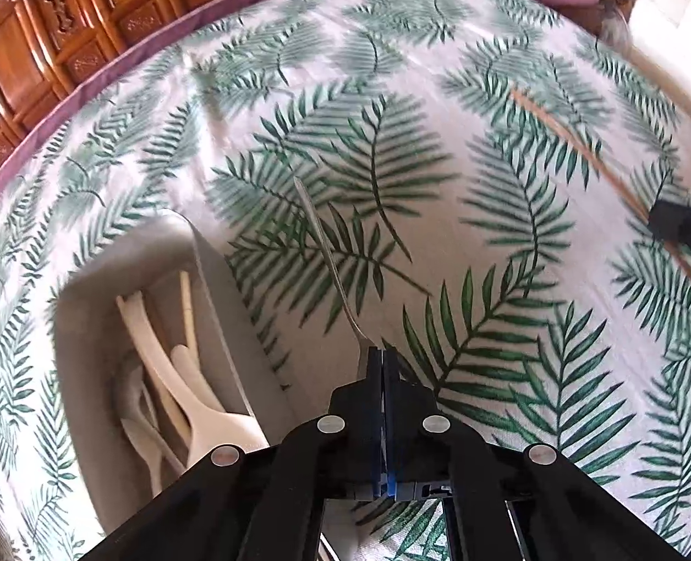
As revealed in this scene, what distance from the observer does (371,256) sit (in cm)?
19.6

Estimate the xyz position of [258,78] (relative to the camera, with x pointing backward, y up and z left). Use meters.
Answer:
(-0.287, 0.199, 0.092)

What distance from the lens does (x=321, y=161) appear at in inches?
9.05

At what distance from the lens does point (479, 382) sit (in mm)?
161

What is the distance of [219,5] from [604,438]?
1146 millimetres

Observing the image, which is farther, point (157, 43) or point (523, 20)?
point (157, 43)

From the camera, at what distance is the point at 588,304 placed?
164 millimetres

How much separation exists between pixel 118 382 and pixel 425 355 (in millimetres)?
199

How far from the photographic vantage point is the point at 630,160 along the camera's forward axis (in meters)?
0.20

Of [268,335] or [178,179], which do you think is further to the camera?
[178,179]

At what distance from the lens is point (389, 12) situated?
31.8 cm

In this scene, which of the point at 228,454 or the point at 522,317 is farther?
the point at 522,317

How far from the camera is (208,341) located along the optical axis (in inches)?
7.48

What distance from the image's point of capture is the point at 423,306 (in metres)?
0.18

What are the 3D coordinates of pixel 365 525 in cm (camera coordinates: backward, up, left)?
(-14.2, -12.7, -0.6)

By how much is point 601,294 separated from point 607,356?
3.9 centimetres

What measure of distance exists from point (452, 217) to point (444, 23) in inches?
10.96

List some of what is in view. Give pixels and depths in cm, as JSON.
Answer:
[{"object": "leaf-print desk", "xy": [493, 163], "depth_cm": 21.0}, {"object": "metal spoon", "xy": [327, 257], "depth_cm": 20.1}]
